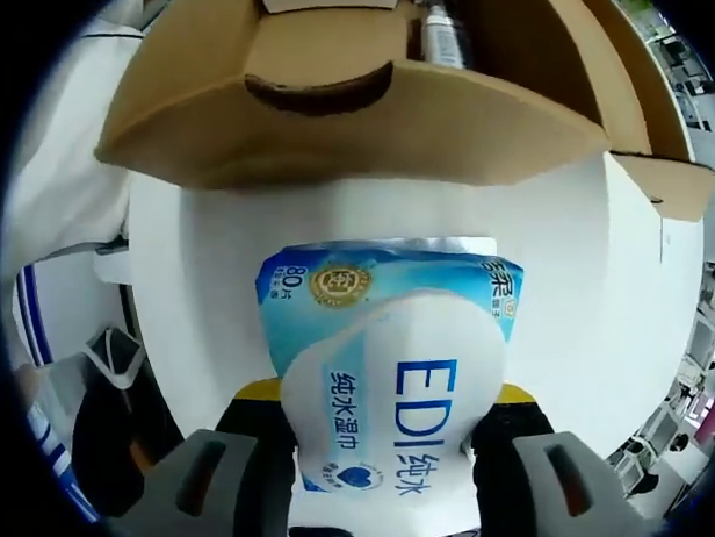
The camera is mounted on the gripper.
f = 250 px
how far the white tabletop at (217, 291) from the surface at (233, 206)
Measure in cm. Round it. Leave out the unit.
5
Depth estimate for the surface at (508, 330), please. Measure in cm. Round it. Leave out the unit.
7
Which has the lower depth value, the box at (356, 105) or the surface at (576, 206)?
box at (356, 105)
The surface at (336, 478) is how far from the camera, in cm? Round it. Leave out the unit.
6
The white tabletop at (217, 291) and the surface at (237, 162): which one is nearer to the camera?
surface at (237, 162)
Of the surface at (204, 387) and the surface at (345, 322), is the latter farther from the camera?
no
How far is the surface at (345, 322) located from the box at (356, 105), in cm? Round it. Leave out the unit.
6
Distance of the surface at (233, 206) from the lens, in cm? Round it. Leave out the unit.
12
